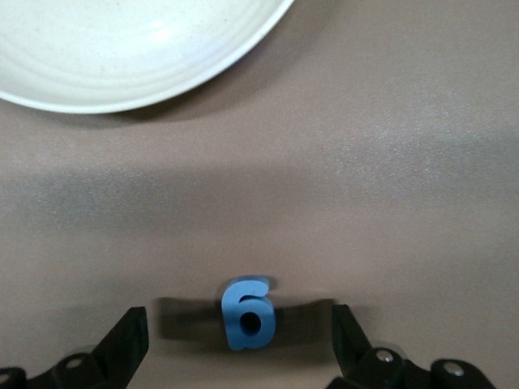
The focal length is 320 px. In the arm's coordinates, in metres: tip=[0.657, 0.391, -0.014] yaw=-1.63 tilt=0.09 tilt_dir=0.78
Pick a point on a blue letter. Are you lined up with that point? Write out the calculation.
Blue letter: at (249, 316)
Spot straight below the gripper: (240, 309)
Error right in the image ≈ 0.006 m
Error up in the image ≈ 0.002 m
Image right, in the arm's axes = (cos(yaw), sin(yaw)) = (cos(-1.63), sin(-1.63)) = (-0.059, -0.998)
Image up, in the arm's axes = (-sin(yaw), cos(yaw)) = (0.998, -0.059)
Move = error right * image right + error up * image up = 0.006 * (-0.059, -0.998) + 0.002 * (0.998, -0.059) = (0.002, -0.006) m
Goal = tip + move = (0.657, 0.391) + (0.002, -0.006) = (0.659, 0.385) m
Length of the move = sqrt(0.002^2 + (-0.006)^2) = 0.006 m
Lined up (within 0.02 m)? 0.006 < 0.02, so yes
